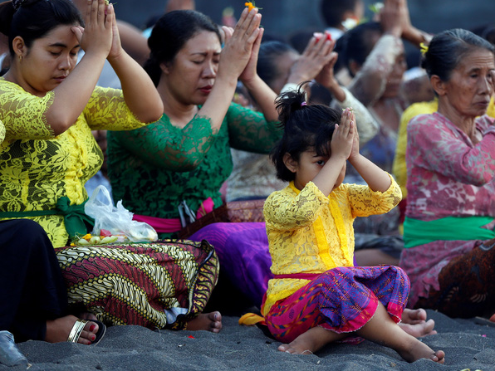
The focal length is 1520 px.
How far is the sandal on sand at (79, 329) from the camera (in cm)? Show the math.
Edge pixels: (71, 330), (105, 334)
Physical size ≈ 14.5 cm
Size in pixels = √((105 - 71)² + (334 - 330)²) = 34 px
Distance = focal length · physical size / size in pixels = 1520 · 14.5 / 34 = 648.2 cm
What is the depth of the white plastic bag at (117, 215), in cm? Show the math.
Edge pixels: (94, 189), (156, 240)
Physical size ≈ 38.5 cm
Size in pixels = √((156 - 94)² + (240 - 189)²) = 80 px
Distance = focal length · physical size / size in pixels = 1520 · 38.5 / 80 = 731.5 cm
